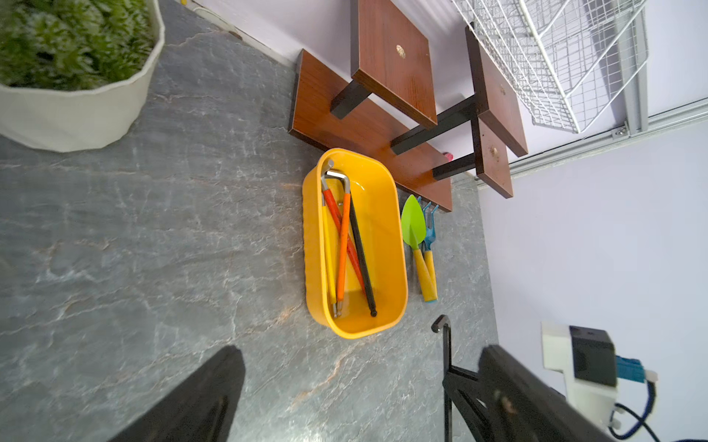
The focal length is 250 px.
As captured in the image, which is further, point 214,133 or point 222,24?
point 222,24

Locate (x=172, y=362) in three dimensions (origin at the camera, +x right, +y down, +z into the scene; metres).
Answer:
(-0.181, 0.133, 0.243)

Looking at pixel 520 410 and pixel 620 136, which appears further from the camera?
pixel 620 136

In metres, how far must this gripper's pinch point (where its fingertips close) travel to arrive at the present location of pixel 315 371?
0.289

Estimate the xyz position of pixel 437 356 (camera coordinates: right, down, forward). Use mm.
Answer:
(170, 272, 521)

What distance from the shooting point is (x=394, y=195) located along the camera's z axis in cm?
42.5

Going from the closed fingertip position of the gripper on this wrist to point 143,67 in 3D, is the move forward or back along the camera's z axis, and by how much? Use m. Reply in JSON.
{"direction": "forward", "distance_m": 0.075}

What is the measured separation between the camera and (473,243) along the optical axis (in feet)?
2.453

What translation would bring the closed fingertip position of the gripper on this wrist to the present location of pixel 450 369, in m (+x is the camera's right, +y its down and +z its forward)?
(0.094, 0.093, 0.156)

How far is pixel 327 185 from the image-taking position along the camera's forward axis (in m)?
0.406

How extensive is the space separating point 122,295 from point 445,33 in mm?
532

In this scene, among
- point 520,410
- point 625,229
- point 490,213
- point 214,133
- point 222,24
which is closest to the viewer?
point 520,410

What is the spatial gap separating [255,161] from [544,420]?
355 mm

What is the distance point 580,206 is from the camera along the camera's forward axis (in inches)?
26.85

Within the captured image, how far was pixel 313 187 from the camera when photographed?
13.10 inches

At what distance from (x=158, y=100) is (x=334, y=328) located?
1.032ft

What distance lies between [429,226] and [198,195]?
465mm

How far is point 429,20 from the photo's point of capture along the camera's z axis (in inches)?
15.13

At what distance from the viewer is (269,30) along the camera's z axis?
38.1cm

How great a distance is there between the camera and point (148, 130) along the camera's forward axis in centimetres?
26.6

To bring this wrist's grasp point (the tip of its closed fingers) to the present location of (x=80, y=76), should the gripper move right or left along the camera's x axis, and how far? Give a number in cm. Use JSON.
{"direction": "left", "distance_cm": 17.2}

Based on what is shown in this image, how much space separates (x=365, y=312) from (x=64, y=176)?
373 mm

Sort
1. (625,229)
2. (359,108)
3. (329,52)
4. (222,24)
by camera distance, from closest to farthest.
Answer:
(222,24)
(329,52)
(359,108)
(625,229)

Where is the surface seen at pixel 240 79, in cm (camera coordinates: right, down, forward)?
(-16.3, -18.1, 34.6)

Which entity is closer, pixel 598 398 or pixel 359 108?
pixel 598 398

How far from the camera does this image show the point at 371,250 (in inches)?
17.34

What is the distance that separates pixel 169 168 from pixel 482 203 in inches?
33.69
